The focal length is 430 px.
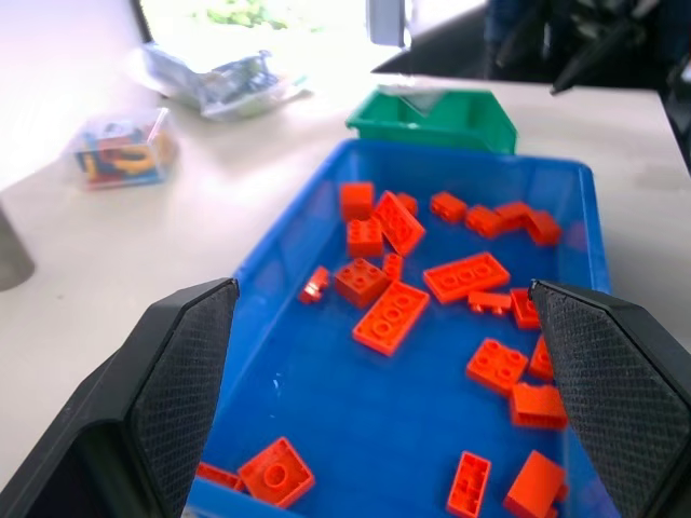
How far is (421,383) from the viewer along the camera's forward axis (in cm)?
27.5

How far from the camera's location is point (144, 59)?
71.8 cm

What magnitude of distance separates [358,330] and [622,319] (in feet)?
0.762

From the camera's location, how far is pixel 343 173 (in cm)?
41.8

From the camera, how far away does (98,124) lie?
1.826 feet

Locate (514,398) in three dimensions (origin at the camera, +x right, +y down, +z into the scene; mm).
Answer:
(100, 80, 248)

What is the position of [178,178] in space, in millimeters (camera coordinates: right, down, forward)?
(-212, -109, 543)

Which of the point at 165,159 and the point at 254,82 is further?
the point at 254,82

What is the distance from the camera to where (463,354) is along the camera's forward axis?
0.287m

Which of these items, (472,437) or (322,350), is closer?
(472,437)

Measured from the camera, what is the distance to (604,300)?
0.259 ft

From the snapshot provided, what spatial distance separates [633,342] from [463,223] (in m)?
0.337

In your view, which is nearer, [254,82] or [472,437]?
[472,437]

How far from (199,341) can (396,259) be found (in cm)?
28.0

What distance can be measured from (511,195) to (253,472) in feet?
1.048

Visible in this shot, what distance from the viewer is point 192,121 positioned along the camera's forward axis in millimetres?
681

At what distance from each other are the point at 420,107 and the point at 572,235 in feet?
0.868

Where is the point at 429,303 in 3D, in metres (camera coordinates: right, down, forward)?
(0.065, 0.031, 0.324)

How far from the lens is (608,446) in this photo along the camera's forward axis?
73mm

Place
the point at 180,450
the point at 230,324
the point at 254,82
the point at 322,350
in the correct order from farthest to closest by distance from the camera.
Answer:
the point at 254,82 → the point at 322,350 → the point at 230,324 → the point at 180,450

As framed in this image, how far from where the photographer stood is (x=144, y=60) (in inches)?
28.34

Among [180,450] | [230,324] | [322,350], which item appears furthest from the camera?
[322,350]

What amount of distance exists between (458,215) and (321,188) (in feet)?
0.427
